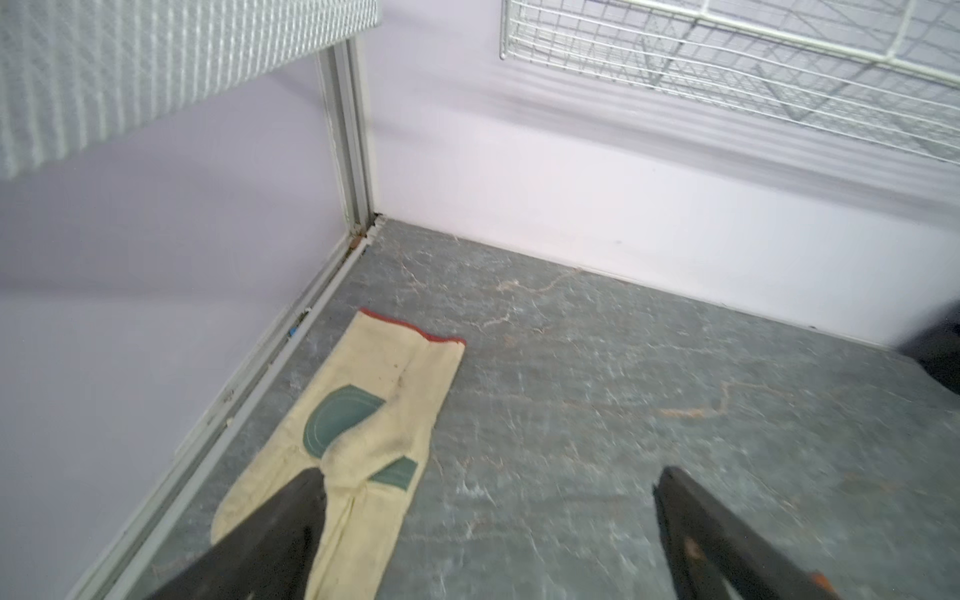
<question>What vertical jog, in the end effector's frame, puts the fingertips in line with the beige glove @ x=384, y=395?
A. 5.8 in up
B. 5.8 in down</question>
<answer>B</answer>
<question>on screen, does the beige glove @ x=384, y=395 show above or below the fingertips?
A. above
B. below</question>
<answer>A</answer>
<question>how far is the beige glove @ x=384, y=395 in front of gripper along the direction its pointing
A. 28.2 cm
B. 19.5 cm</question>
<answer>B</answer>
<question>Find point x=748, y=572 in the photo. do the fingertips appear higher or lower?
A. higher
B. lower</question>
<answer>A</answer>
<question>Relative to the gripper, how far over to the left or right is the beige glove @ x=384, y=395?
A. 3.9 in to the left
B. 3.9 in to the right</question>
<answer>A</answer>
